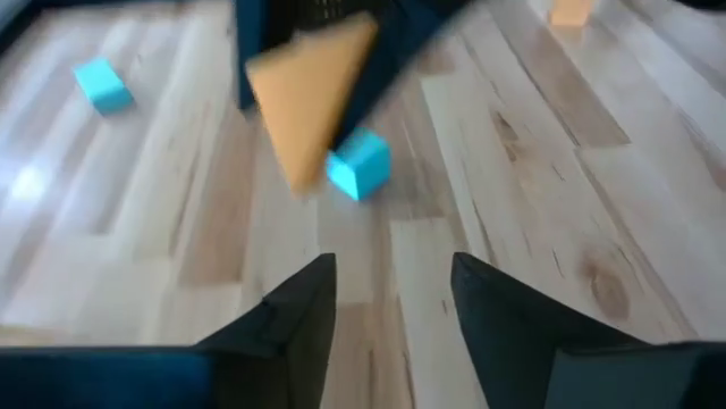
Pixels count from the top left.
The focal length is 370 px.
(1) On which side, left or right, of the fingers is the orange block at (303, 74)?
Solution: left
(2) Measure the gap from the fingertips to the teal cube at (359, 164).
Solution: 12.3 centimeters
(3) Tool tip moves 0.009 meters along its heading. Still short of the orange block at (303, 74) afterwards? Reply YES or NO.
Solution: YES
